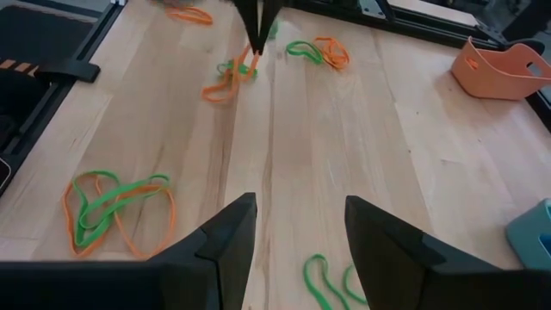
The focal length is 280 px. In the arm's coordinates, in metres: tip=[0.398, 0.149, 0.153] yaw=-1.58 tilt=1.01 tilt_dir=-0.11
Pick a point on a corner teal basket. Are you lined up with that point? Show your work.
Corner teal basket: pixel (529, 229)
Spot straight below the gripper: (260, 289)
Gap right in the image ≈ 0.287 m
Gap up in the image ≈ 0.067 m
Image right, in the arm's axes = (cos(yaw), sin(yaw)) = (cos(-1.58), sin(-1.58)) = (-0.009, -1.000)
Image up, in the arm's axes = (-sin(yaw), cos(yaw)) = (1.000, -0.009)
Move = gap right × image right + gap up × image up = 0.287 × (-0.009, -1.000) + 0.067 × (1.000, -0.009) = (0.064, -0.288) m
Target = tip + move = (0.398, 0.149) + (0.064, -0.288) = (0.462, -0.139) m
Distance to move = √(0.064² + (-0.288)²) = 0.295 m
Lined up (within 0.02 m)? 0.295 ≥ 0.02, so no
